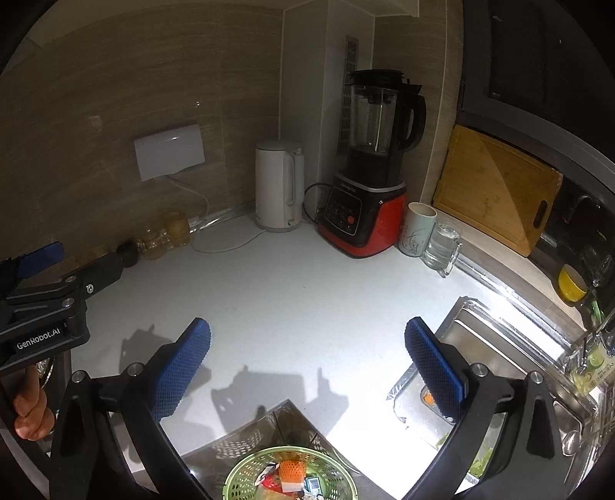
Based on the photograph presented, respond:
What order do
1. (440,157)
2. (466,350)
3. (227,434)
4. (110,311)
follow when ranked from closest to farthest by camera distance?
(227,434), (110,311), (466,350), (440,157)

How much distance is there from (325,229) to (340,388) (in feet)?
1.426

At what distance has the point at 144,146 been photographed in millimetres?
444

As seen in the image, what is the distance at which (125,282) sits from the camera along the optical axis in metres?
0.497

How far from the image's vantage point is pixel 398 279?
563mm

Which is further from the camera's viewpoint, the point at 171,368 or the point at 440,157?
the point at 440,157

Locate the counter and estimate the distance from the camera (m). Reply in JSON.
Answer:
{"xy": [291, 292], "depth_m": 0.520}

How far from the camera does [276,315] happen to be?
0.465 m

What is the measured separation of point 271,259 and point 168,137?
16.82 inches

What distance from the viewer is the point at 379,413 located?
307 mm

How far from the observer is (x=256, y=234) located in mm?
695

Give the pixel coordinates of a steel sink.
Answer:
[499, 369]

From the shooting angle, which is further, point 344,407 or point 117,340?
point 117,340

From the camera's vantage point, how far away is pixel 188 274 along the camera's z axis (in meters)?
0.543

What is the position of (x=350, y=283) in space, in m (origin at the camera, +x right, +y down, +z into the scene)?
(0.101, 0.070, 0.550)

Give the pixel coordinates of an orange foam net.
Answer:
(291, 470)

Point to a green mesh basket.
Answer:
(246,477)

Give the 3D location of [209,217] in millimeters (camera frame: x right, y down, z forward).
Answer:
(-317, -117, 719)

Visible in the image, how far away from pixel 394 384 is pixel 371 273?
29.3 centimetres

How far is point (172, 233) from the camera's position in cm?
59.8

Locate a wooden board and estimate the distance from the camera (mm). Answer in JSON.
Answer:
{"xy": [496, 189], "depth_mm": 534}

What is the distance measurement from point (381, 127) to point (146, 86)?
23.53 inches
